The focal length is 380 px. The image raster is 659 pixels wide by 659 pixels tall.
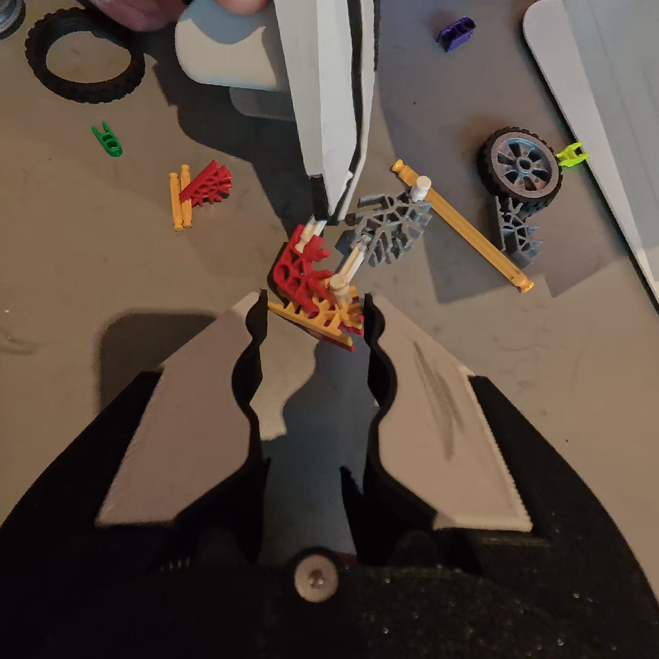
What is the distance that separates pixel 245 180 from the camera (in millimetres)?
169

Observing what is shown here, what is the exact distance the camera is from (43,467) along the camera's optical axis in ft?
0.41

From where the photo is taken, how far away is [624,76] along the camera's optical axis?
0.479ft

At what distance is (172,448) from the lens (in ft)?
0.24

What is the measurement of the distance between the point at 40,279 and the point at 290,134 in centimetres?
12.2

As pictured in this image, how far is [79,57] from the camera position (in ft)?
0.55

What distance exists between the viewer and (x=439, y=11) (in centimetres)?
22.4

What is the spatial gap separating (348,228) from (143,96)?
0.11 m

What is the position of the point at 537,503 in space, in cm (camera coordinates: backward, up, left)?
(-6.6, -3.0, -3.6)

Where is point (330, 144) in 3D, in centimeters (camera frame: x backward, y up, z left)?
(-12.2, 5.9, 0.0)

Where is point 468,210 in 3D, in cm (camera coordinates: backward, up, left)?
(-19.1, 5.9, -6.9)

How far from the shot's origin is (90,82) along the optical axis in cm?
16.5

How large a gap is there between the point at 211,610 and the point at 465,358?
0.14m

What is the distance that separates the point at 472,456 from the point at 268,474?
87 mm

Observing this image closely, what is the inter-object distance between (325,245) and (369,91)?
6.0 centimetres

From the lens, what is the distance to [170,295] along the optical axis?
0.486 ft

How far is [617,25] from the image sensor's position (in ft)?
0.48
